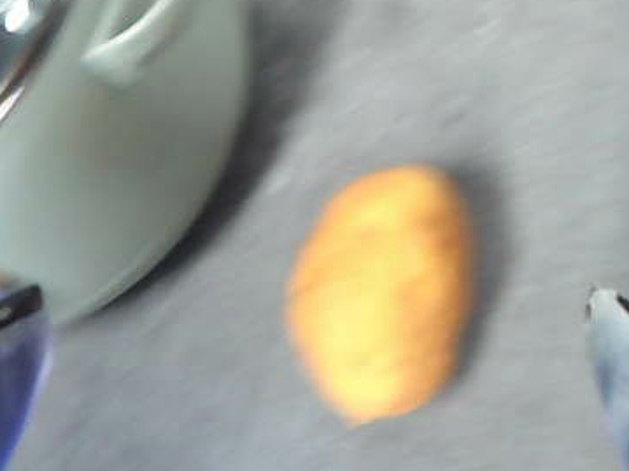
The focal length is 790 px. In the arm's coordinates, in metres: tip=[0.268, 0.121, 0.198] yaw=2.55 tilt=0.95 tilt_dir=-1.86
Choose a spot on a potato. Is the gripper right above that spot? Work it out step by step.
Potato: at (384, 288)
Where the gripper would land: (515, 464)
Error right in the image ≈ -0.029 m
Error up in the image ≈ 0.052 m
Image right, in the arm's axes = (cos(yaw), sin(yaw)) = (cos(2.55), sin(2.55)) = (-0.830, 0.558)
Image up, in the arm's axes = (-sin(yaw), cos(yaw)) = (-0.558, -0.830)
Move = error right · image right + error up · image up = -0.029 · (-0.830, 0.558) + 0.052 · (-0.558, -0.830) = (-0.005, -0.059) m
Target = tip + move = (0.268, 0.121) + (-0.005, -0.059) = (0.263, 0.062) m
Distance to move = √((-0.005)² + (-0.059)²) = 0.059 m
Lined up (within 0.02 m)? 0.059 ≥ 0.02, so no
